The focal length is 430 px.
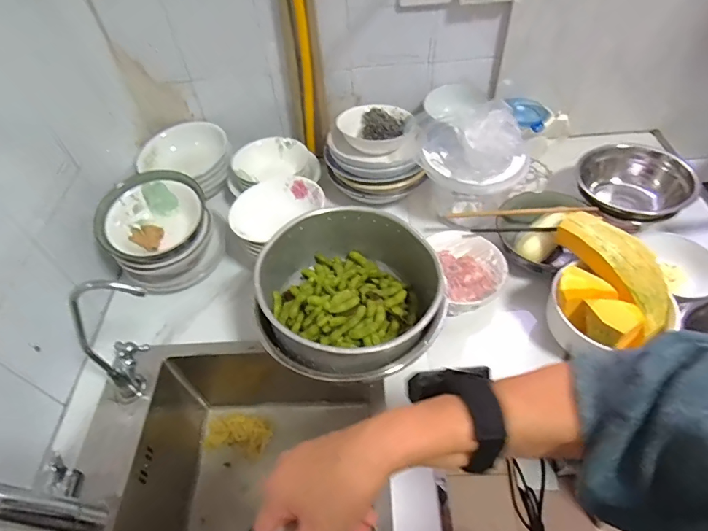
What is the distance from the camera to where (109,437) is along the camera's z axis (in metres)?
0.566

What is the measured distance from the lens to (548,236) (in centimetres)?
66.0

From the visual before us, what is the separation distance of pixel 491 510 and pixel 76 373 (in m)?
1.119

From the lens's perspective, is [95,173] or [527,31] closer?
[95,173]

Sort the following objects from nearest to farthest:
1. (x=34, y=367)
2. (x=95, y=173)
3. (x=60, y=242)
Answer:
(x=34, y=367) < (x=60, y=242) < (x=95, y=173)

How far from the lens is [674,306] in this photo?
560 millimetres

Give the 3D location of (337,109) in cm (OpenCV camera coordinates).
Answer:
(-3.4, -31.4, 87.4)

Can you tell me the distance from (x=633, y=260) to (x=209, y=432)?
705mm

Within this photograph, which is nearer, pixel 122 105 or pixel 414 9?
pixel 414 9

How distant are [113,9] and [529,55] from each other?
744mm

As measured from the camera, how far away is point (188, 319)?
67.5 cm

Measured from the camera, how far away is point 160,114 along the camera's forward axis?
86.2 cm

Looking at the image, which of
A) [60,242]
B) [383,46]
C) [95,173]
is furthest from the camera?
[383,46]

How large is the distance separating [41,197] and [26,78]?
5.98 inches

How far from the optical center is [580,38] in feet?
2.614

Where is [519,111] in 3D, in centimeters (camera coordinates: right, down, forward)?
(30.5, -28.5, 80.2)

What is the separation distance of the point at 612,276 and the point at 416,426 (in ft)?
1.359

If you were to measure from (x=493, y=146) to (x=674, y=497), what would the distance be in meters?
0.539

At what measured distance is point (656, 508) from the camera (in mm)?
254

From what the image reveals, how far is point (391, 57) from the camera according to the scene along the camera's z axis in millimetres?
797

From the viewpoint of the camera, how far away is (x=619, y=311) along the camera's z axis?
0.524 m

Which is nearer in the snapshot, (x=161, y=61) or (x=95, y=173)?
(x=95, y=173)

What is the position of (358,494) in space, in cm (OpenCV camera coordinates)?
(0.3, 14.7, 28.0)
